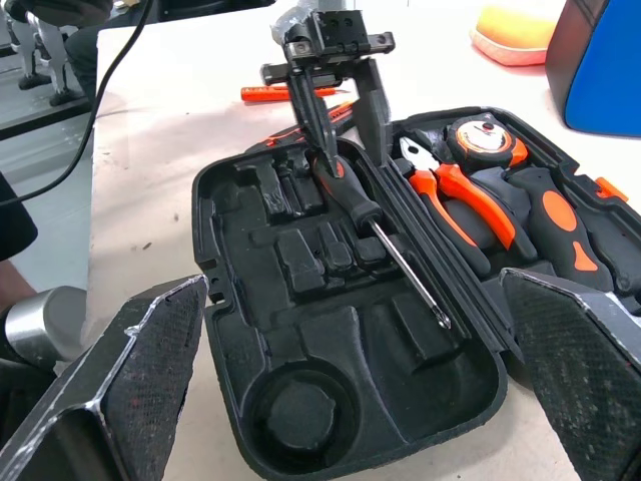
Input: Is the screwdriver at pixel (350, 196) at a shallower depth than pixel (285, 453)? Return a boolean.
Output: False
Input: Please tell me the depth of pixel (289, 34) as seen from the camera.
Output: 0.261m
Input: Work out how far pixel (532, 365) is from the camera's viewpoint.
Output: 0.086m
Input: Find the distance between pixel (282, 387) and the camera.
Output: 0.205m
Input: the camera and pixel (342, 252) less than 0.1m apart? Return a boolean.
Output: False
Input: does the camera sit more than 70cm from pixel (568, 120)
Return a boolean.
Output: False
